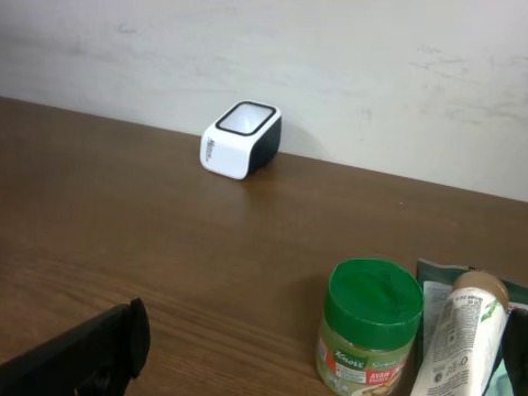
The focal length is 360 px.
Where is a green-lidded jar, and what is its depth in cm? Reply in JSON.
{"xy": [374, 328], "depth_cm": 21.7}
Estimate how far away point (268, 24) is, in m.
0.58
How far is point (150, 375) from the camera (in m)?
0.26
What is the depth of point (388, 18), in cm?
52.7
